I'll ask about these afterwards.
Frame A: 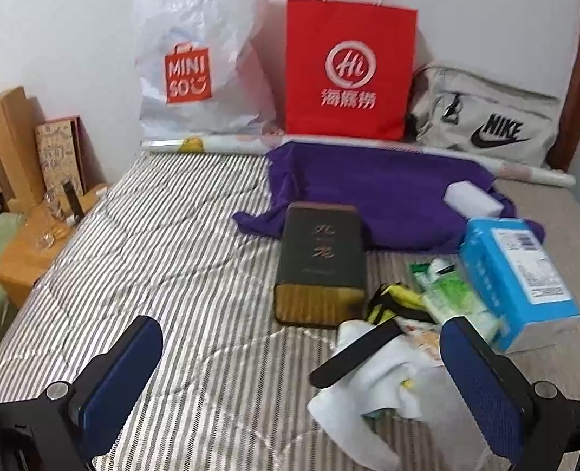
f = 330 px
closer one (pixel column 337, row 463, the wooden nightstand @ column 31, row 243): Pixel column 337, row 463
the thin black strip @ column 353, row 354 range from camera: 24 centimeters
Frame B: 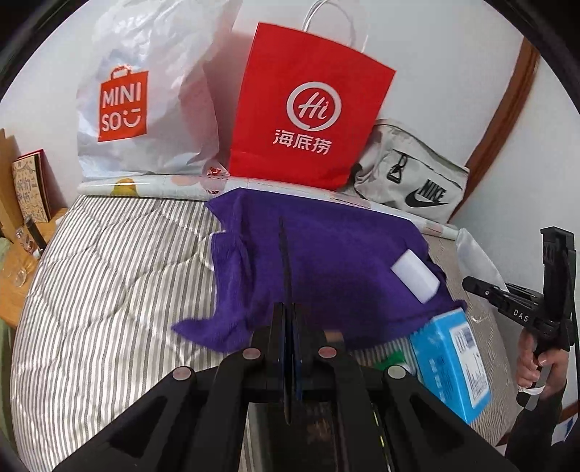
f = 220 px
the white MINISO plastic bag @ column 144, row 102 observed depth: 18 centimeters
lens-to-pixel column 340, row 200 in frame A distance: 46 centimeters
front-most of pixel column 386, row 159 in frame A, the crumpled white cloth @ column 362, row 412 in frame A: The crumpled white cloth @ column 362, row 412 in frame A
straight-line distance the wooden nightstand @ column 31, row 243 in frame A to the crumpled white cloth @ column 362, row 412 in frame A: 80 centimeters
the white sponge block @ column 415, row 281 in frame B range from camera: 30 centimeters
